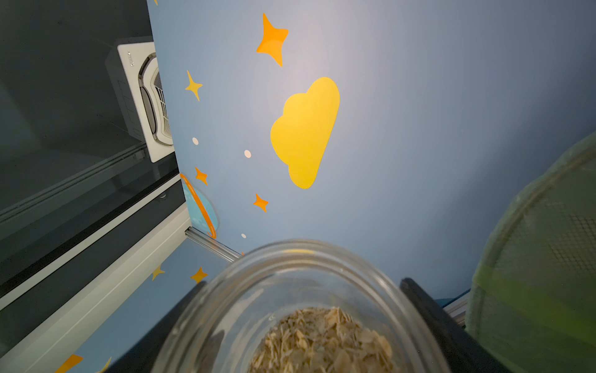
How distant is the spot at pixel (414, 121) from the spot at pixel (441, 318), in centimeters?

Estimated: 35.0 cm.

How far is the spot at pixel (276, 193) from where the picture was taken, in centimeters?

58.2 cm or so.

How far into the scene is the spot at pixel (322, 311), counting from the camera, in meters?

0.083 m.

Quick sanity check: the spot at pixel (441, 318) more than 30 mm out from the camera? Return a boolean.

True

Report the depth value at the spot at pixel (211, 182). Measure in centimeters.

Roughly 67.8 cm.

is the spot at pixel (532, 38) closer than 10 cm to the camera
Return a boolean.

False

